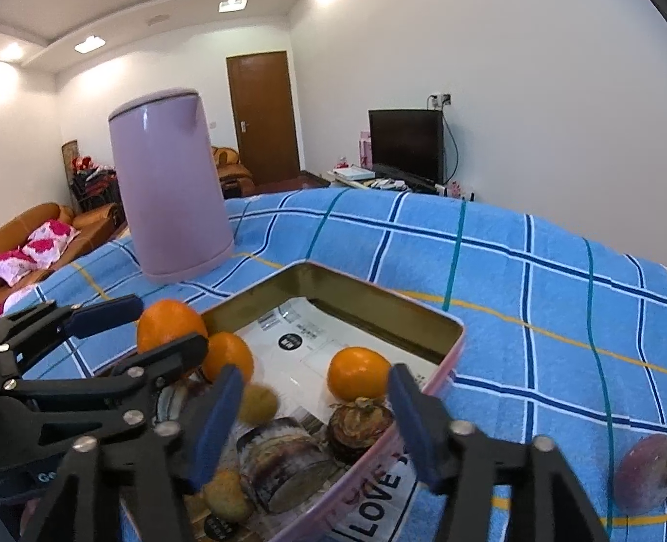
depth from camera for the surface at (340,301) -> 24.4cm
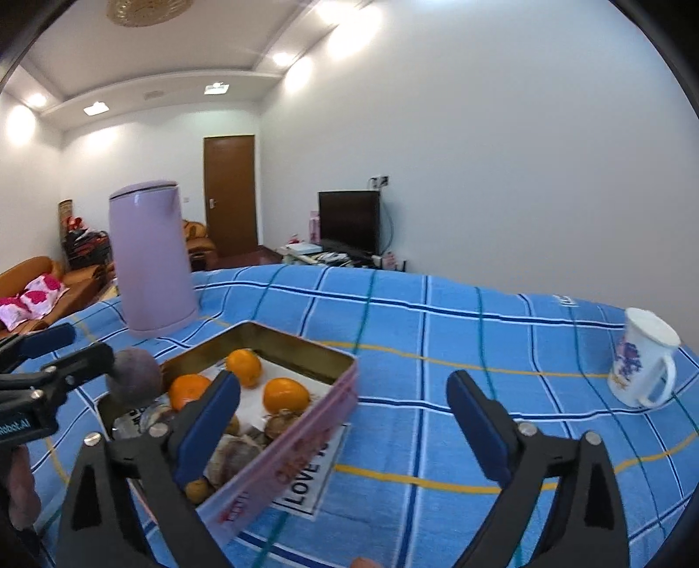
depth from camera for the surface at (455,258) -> 142.5cm
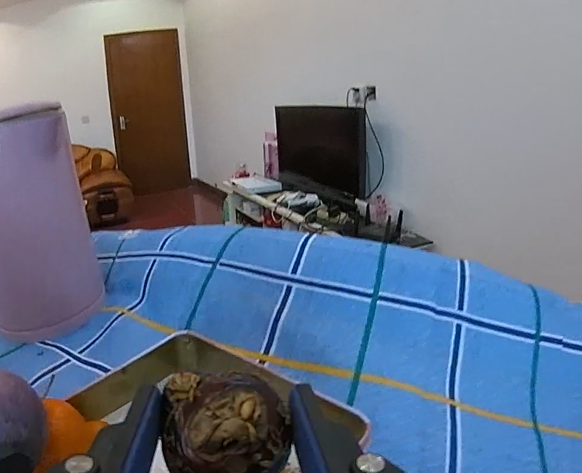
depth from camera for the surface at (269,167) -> 255.6cm
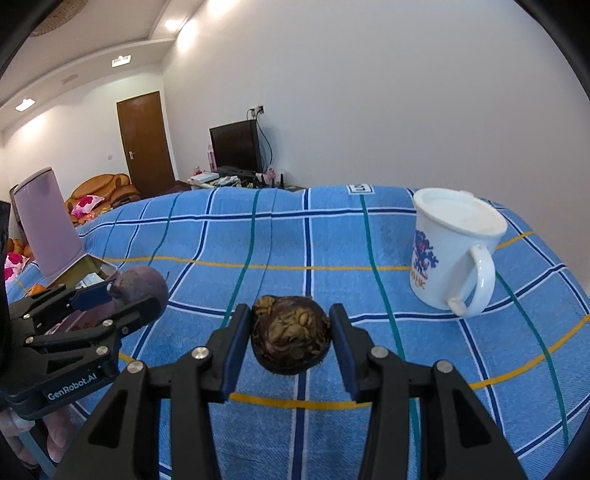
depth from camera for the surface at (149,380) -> 6.2cm
